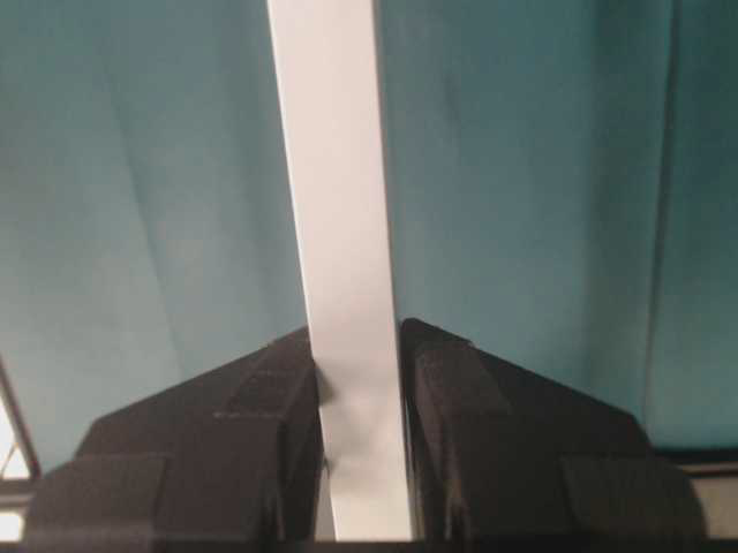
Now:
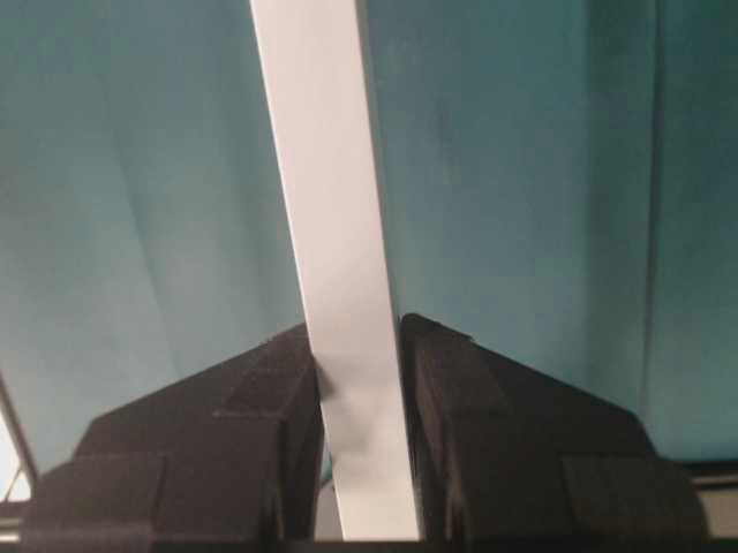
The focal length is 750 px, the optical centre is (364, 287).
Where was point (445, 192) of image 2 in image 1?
[451, 176]
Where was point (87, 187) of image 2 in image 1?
[87, 168]
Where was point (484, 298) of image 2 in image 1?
[490, 284]
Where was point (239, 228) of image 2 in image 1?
[241, 211]
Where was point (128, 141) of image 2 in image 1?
[129, 121]
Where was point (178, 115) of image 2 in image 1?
[180, 95]
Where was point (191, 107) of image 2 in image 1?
[194, 87]
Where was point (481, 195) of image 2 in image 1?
[488, 179]
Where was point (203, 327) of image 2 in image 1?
[204, 311]
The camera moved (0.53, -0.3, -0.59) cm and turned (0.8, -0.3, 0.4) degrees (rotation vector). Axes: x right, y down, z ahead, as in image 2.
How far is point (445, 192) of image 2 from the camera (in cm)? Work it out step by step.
In image 1: (451, 176)
Lens distortion: small
Corrected for the turn = (451, 176) rotated by (-0.8, 0.3, -0.4) degrees = (454, 186)
Parallax in x = 454 - 445 = 9 px, too small to triangulate
Depth by eye ≈ 47.1 cm
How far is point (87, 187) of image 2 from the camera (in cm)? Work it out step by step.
In image 1: (87, 168)
Lens distortion: small
Corrected for the turn = (87, 168) rotated by (-0.8, 0.3, -0.4) degrees = (91, 181)
Parallax in y = 181 - 187 = -6 px, too small to triangulate
Depth by eye ≈ 48.9 cm
